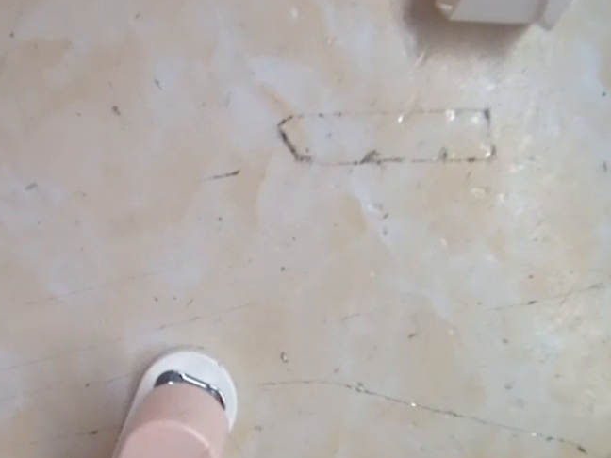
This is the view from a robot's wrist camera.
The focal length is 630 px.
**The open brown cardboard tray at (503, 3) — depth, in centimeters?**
17.0 cm

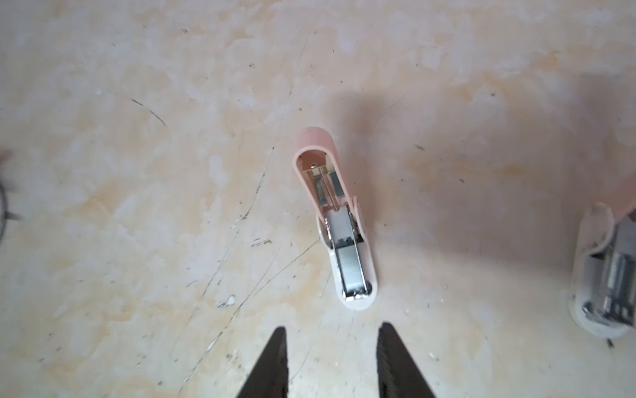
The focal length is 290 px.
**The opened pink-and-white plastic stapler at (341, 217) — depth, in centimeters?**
18.5 cm

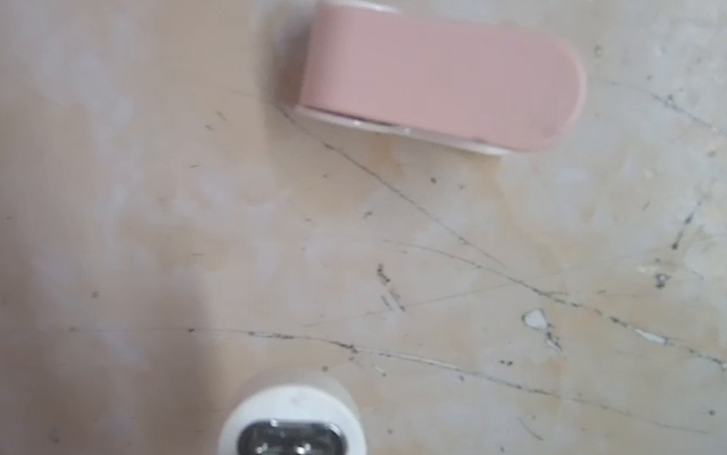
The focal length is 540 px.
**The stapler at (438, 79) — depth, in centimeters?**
12.1 cm

